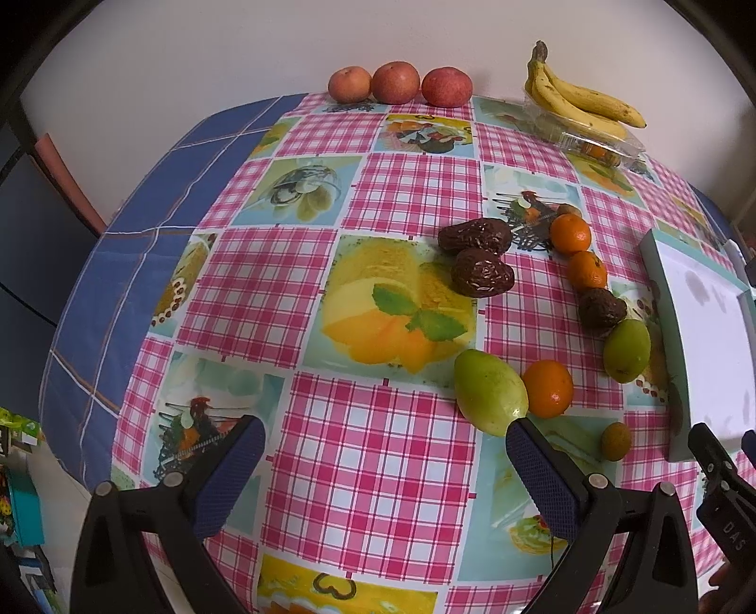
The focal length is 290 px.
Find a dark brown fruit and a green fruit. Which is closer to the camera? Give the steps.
Dark brown fruit: pixel (478, 274), depth ≈ 18.0 cm
Green fruit: pixel (492, 395), depth ≈ 14.3 cm
Compare the depths: 14.3 < 18.0
Closer: green fruit
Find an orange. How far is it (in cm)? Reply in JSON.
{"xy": [547, 380], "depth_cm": 14.9}
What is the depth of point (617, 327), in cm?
16.2
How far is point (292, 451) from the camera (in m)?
0.17
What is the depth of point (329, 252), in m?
0.23
